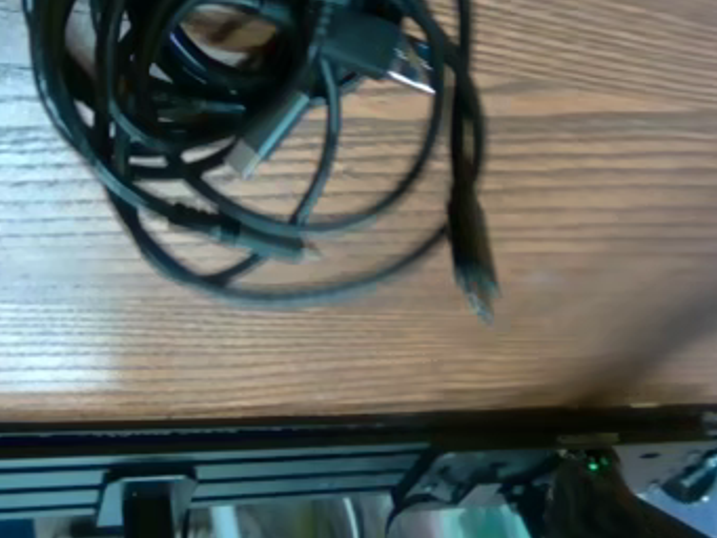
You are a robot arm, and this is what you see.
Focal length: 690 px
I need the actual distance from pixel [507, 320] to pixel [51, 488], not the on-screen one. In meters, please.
I'd say 0.235 meters.

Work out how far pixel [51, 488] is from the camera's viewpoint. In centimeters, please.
Its depth is about 31.1 centimeters.

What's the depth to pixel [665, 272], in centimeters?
Looks like 35.6 centimeters.

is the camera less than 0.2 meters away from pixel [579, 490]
yes

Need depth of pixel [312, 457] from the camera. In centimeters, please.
The depth is 36.4 centimeters.

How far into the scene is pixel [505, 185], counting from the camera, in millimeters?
It's roughly 276 millimeters from the lens.

